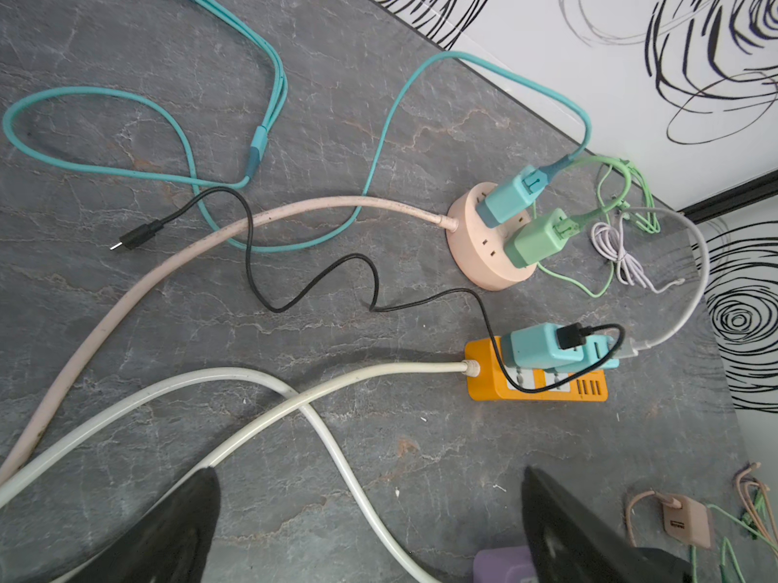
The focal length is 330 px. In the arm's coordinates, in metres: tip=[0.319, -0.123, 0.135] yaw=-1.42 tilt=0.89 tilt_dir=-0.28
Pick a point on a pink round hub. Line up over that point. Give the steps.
Pink round hub: at (473, 251)
Going straight down, the gripper lands at: (269, 445)
Gap right in the image ≈ 0.164 m
Gap up in the image ≈ 0.149 m
Image right, in the arm's axes = (cos(yaw), sin(yaw)) = (cos(-1.42), sin(-1.42)) = (0.150, -0.989)
Image up, in the arm's axes = (-sin(yaw), cos(yaw)) = (0.989, 0.150)
Move = gap right * image right + gap up * image up = 0.164 * (0.150, -0.989) + 0.149 * (0.989, 0.150) = (0.172, -0.140) m
New position = tip + move = (0.319, -0.123) + (0.172, -0.140) = (0.491, -0.263) m
Length of the move = sqrt(0.172^2 + (-0.140)^2) = 0.222 m
Already lined up (within 0.02 m)? 0.222 >= 0.02, so no
